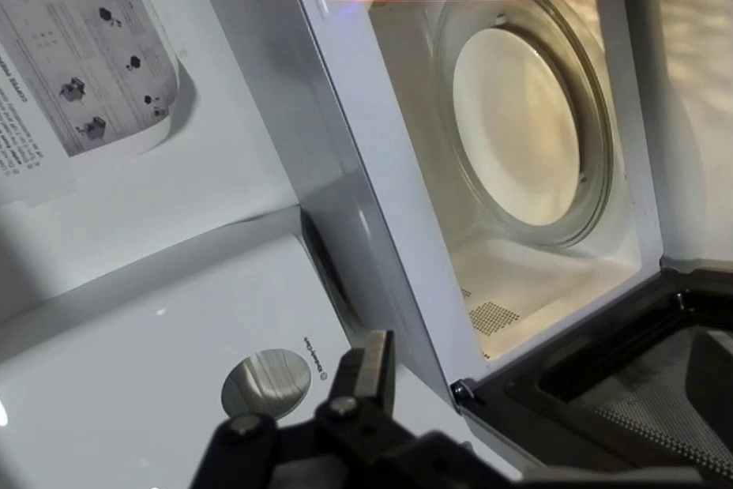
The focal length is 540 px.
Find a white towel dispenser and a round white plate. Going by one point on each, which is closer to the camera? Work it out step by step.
White towel dispenser: pixel (132, 332), depth: about 45.5 cm
Round white plate: pixel (515, 127), depth: about 52.0 cm
Depths: 45.5 < 52.0
Answer: white towel dispenser
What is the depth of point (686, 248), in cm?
48.3
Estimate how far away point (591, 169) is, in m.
0.469
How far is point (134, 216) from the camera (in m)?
0.538
